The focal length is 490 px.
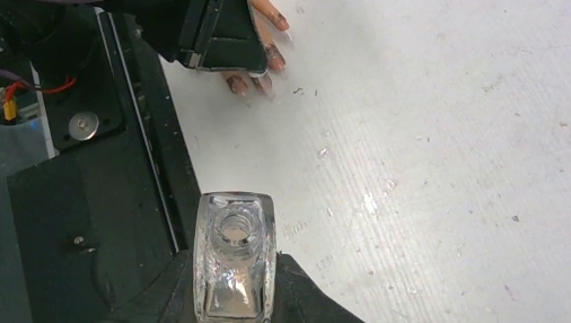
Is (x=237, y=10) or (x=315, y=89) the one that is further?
(x=315, y=89)

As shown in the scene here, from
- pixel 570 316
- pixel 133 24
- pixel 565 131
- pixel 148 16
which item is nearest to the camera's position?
pixel 148 16

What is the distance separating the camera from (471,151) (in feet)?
1.32

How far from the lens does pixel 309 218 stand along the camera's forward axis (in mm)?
395

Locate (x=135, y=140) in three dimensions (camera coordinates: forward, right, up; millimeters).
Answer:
(435, -135, 19)

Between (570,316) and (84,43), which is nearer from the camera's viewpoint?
(570,316)

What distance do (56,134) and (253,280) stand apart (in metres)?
0.38

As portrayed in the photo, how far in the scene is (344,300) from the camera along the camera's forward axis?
1.209ft

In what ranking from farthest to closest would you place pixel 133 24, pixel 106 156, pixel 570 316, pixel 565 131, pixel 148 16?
1. pixel 133 24
2. pixel 106 156
3. pixel 565 131
4. pixel 570 316
5. pixel 148 16

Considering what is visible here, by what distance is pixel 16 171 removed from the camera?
1.437 feet

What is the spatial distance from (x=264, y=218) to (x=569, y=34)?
1.327ft

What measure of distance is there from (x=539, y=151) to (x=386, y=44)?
0.499 ft

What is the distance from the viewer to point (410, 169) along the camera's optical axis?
0.40 m

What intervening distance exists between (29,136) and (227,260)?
0.41 m

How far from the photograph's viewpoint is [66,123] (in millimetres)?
442

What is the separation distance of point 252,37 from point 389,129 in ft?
0.44

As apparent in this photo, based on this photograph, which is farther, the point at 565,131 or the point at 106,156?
the point at 106,156

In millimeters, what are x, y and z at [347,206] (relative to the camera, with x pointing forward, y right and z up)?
(395, 48, -36)

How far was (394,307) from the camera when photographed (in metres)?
0.36

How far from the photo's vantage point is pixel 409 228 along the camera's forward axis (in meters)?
0.38

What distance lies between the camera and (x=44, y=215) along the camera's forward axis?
1.364ft

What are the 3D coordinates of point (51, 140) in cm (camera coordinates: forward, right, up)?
(44.3, -21.9, 2.0)

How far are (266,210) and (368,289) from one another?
264mm
